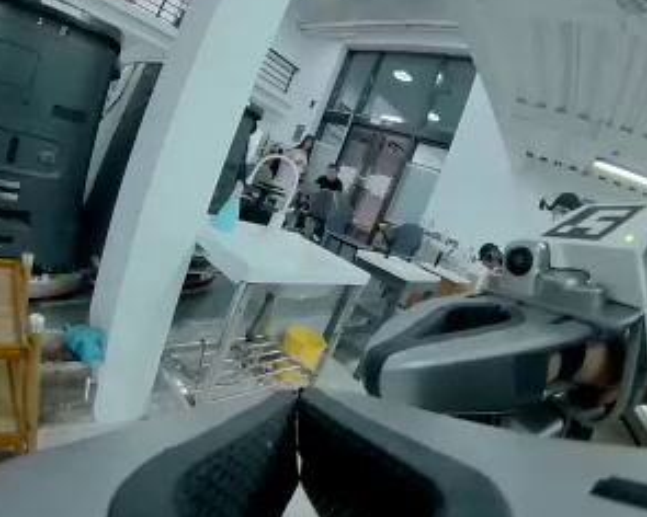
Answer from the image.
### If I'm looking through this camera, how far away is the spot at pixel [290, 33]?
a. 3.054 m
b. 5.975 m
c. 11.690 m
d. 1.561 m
b

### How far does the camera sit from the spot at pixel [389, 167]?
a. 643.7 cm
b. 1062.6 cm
a

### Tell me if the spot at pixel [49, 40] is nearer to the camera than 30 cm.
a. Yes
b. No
b

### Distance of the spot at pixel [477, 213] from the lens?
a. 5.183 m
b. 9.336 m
a

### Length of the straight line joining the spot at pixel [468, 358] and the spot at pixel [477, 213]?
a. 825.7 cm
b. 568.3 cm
b

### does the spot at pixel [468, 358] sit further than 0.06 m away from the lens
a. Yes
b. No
a

